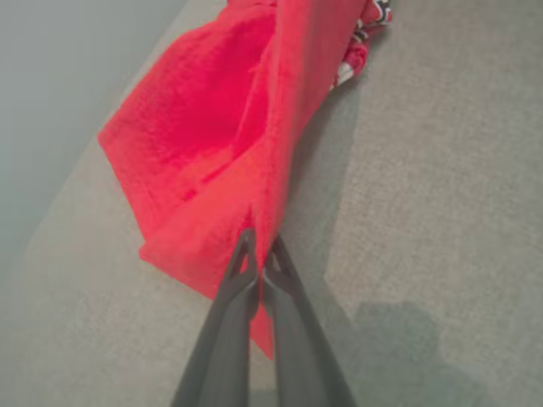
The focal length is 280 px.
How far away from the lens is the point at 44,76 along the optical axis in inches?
16.65

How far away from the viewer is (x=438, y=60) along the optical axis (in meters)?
0.19

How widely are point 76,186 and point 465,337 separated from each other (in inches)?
13.49

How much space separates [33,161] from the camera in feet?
1.50

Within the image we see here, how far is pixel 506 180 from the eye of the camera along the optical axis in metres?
0.15

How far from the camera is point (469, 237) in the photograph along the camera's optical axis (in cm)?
15.1

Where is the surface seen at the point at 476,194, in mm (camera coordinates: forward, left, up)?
(156, -113, 5)

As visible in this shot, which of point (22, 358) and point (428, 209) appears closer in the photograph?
point (428, 209)

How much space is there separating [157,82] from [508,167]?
22.1 centimetres

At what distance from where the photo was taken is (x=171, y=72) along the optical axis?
182 millimetres

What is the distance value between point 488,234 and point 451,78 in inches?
4.01

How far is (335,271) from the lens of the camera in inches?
6.44

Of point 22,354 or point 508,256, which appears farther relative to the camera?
point 22,354

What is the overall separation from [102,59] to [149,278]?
0.47m

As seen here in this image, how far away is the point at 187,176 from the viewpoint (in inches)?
7.90

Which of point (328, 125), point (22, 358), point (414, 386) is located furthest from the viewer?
point (22, 358)

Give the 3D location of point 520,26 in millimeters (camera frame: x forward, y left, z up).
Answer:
(179, -166, 118)

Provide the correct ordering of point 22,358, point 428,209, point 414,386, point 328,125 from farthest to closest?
point 22,358, point 328,125, point 428,209, point 414,386

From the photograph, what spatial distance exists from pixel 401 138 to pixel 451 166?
0.03 meters

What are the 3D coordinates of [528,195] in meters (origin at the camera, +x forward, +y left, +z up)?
(0.150, -0.139, 0.004)

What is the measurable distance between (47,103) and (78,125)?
62 millimetres

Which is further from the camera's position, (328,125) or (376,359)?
(328,125)

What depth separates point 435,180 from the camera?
0.16 meters
